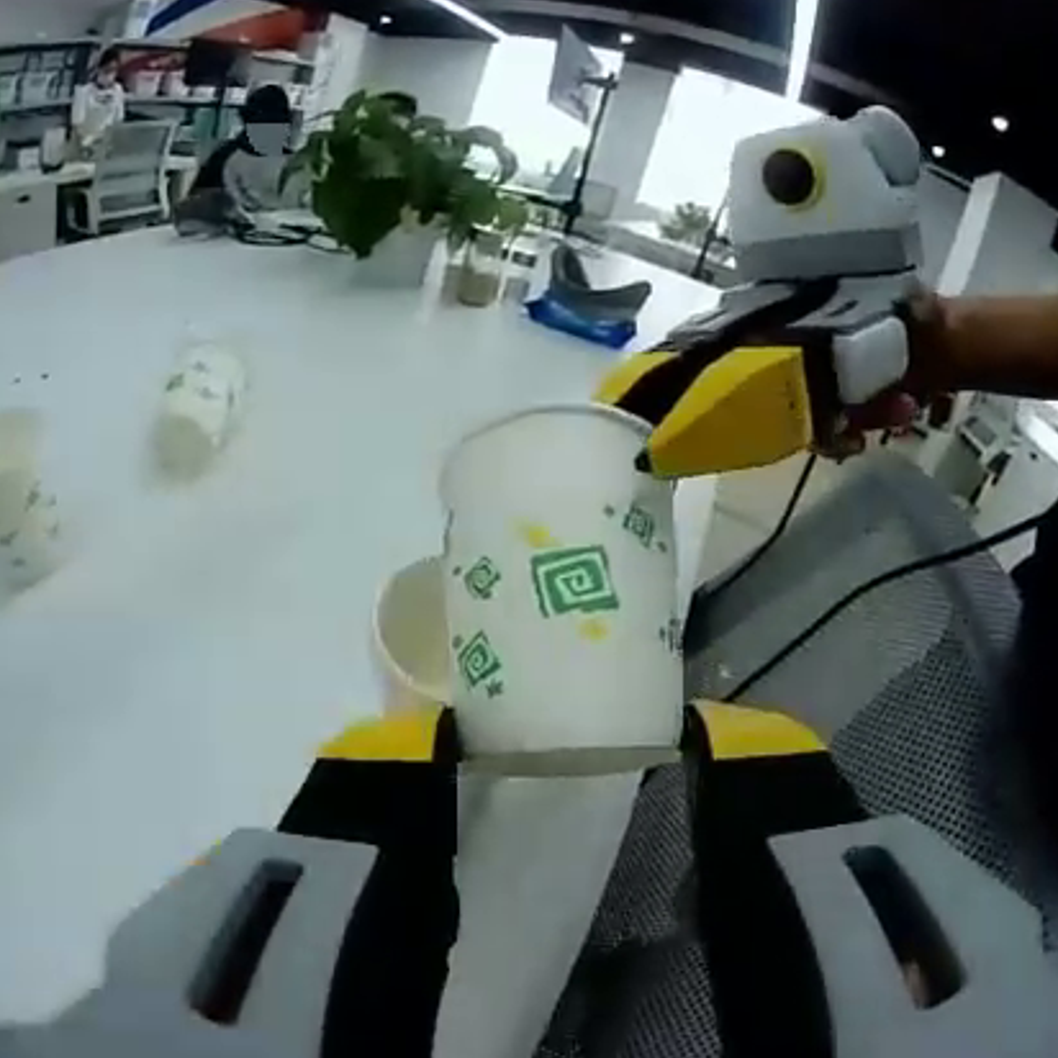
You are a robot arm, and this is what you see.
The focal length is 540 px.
How far should the jaws open to grab the paper cup at (558,555)?
(A) 78 millimeters (B) 53 millimeters
B
What's the distance from my viewpoint to the paper cup at (558,555)?
(A) 53 millimeters (B) 116 millimeters
B
Let me know the depth of the potted plant at (391,173).
(A) 651 millimeters (B) 305 millimeters (C) 143 millimeters (D) 67 millimeters
A
